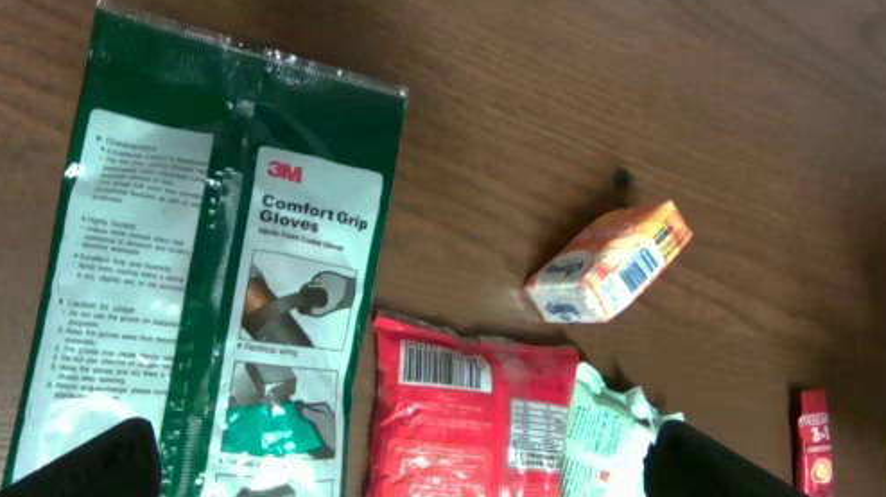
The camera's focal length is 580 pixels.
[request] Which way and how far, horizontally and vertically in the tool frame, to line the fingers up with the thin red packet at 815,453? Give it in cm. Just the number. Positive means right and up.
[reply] (27.7, -21.9)
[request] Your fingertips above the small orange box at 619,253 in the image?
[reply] no
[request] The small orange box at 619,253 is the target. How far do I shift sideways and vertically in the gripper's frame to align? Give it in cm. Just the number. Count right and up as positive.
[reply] (10.7, -5.4)
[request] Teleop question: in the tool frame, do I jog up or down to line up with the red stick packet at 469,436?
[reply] down
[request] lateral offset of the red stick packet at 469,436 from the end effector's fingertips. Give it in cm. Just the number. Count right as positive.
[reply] 3.2
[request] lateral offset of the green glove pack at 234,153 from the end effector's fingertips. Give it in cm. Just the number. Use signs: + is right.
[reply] -7.2
